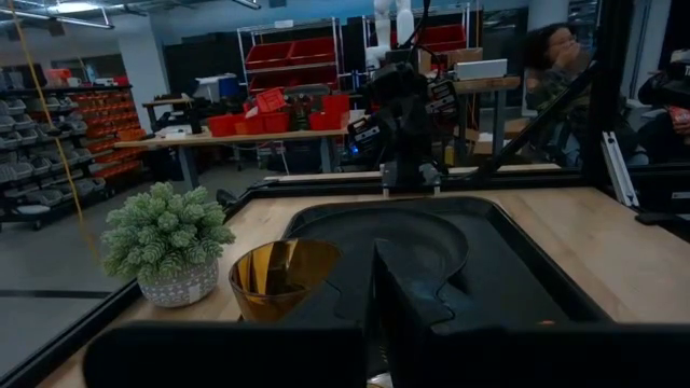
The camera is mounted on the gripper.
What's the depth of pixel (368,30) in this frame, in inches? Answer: Around 173.6 in.
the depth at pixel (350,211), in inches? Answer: It's about 22.9 in away.
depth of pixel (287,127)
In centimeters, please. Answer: It's 233.1 cm away.
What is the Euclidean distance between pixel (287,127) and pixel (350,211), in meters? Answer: Looks like 1.860 m.
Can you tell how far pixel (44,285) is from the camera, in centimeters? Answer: 228.6 cm from the camera.
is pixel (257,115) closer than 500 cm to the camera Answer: yes
